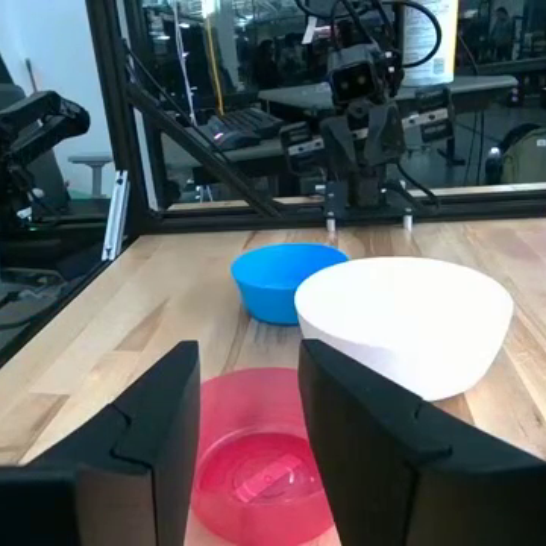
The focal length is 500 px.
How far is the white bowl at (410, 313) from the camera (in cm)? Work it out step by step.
Real size: about 15.1 cm
Edges: (325, 270), (493, 357)
Size in the image = sqrt((493 - 325)^2 + (357 - 270)^2) = 189 px
Depth = focal length * real size / size in the image = 500 * 15.1 / 189 = 39.9 cm
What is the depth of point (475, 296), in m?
0.392
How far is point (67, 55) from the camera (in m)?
3.311
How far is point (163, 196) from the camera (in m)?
0.832
